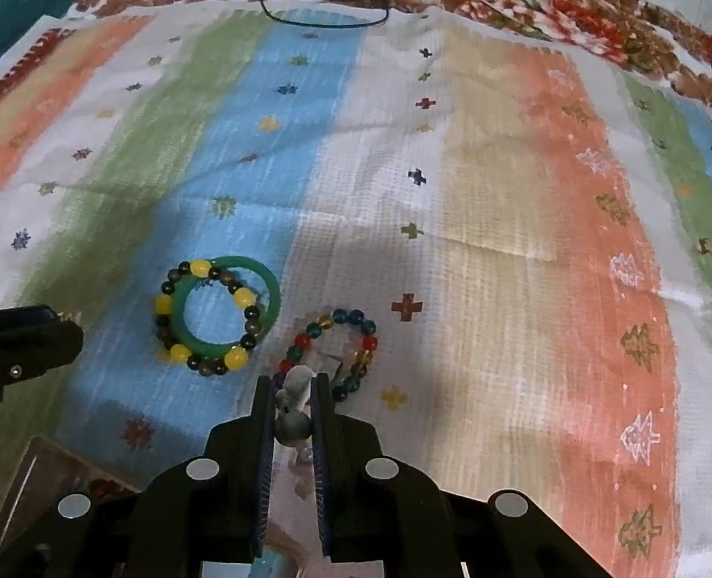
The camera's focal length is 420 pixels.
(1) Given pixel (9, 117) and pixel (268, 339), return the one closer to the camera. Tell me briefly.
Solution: The nearer one is pixel (268, 339).
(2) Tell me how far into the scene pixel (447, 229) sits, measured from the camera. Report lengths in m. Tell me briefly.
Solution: I'd estimate 0.297 metres.
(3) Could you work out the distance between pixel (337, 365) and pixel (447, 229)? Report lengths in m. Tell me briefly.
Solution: Approximately 0.130 metres.
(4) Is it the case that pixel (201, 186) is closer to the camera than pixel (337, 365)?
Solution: no
